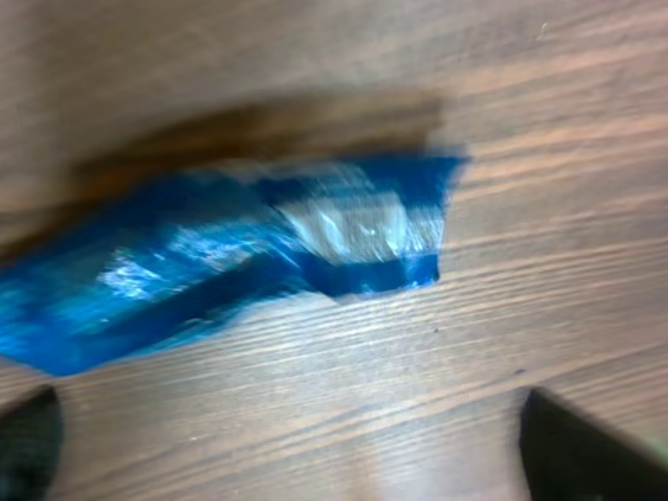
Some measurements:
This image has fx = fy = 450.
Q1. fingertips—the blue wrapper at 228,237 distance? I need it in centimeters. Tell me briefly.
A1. 5.7 cm.

